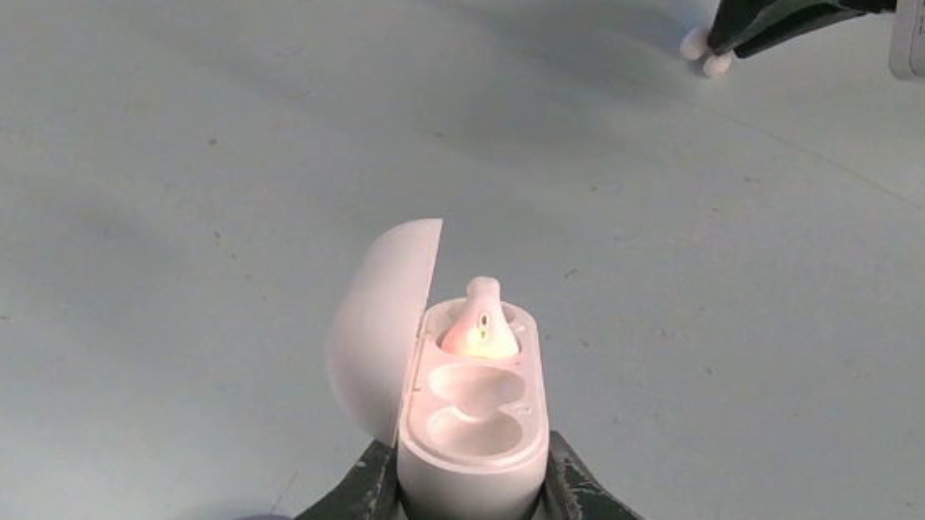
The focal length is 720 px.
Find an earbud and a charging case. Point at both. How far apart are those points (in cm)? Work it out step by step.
Earbud: at (477, 337), depth: about 13.4 cm
Charging case: at (442, 404), depth: about 12.0 cm
Gap across the image: about 1.3 cm
Depth gap = 13.4 - 12.0 = 1.4 cm
Total distance = sqrt(gap across the image^2 + depth gap^2) = sqrt(1.3^2 + 1.4^2) = 1.9 cm
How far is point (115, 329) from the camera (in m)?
0.373
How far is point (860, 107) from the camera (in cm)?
39.0
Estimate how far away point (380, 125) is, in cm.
39.8
